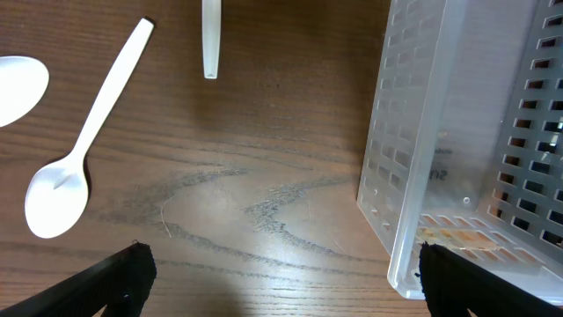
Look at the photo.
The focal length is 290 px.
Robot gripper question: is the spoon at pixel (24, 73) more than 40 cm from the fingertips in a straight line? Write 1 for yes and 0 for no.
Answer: 0
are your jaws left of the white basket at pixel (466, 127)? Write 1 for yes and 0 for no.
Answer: 1
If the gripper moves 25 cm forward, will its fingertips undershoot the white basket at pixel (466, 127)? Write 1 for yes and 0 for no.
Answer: 0
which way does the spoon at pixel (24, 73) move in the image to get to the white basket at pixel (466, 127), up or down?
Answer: Down
